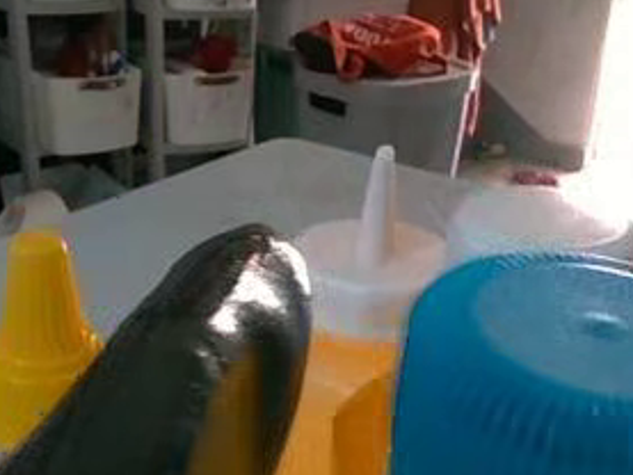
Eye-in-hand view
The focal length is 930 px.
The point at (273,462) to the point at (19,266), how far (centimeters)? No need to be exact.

The distance is about 15 cm.

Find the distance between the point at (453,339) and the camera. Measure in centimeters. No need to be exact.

It's about 7 cm away.

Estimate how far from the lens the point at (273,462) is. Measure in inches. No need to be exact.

I'd estimate 3 in.

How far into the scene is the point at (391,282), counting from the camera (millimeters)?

175 mm from the camera.

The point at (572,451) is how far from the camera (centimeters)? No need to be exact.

Its depth is about 6 cm.

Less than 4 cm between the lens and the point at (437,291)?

no

